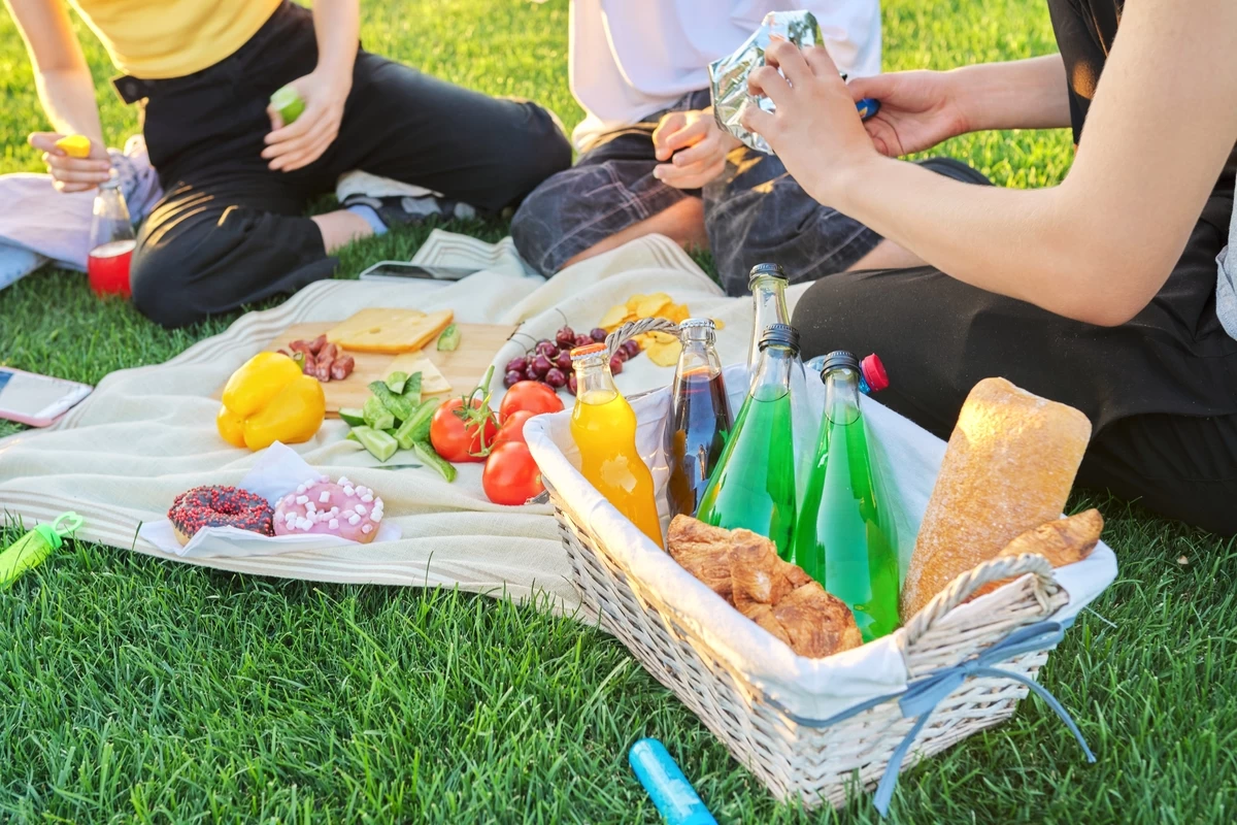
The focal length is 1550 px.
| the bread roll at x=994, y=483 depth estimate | 113.2 centimetres. |
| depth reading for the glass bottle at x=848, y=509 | 122.4 centimetres. |
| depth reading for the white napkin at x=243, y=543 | 143.0 centimetres. |
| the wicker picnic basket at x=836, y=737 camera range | 105.8 centimetres. |
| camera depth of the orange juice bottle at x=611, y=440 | 127.5 centimetres. |
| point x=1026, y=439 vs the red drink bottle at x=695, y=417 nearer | Point x=1026, y=439. |
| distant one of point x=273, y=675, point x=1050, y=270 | Point x=273, y=675. |
